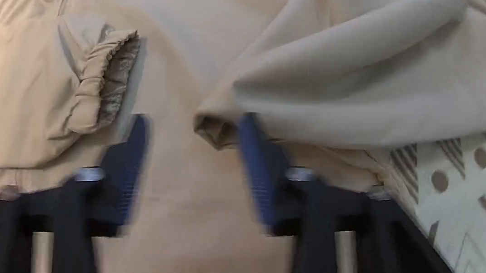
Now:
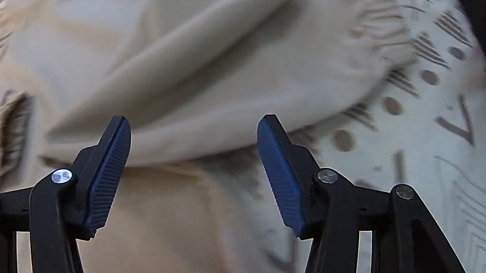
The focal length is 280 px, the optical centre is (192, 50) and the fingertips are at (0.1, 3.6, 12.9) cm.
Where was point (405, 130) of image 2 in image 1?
out of view
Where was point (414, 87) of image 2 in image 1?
out of view
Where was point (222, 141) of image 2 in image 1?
[403, 136]
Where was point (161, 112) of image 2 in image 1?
[348, 90]
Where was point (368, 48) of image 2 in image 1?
out of view
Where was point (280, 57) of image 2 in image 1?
[446, 67]
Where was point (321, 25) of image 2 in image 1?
[474, 47]
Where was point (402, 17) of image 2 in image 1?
out of view
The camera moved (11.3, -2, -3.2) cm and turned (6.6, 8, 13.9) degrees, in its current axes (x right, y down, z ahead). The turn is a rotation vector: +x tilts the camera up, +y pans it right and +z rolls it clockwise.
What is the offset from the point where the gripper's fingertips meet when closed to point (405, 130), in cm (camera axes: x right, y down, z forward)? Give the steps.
Match in image 1: out of view, so can't triangulate
Depth by eye ≈ 15.1 cm
Right of the camera ≈ 15.2 cm
Down from the camera ≈ 5.7 cm
Offset = (right, down, depth) − fingertips = (15.2, 5.7, 15.1) − (0.1, 3.6, 12.9) = (15.1, 2.1, 2.2) cm
Would closing now pinch that exact spot? no
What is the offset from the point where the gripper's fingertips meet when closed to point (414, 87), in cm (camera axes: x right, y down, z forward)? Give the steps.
Match in image 1: out of view, so can't triangulate
Depth by eye ≈ 16.3 cm
Right of the camera ≈ 17.0 cm
Down from the camera ≈ 2.8 cm
Offset = (right, down, depth) − fingertips = (17.0, 2.8, 16.3) − (0.1, 3.6, 12.9) = (16.9, -0.8, 3.4) cm
Would closing now pinch that exact spot? no
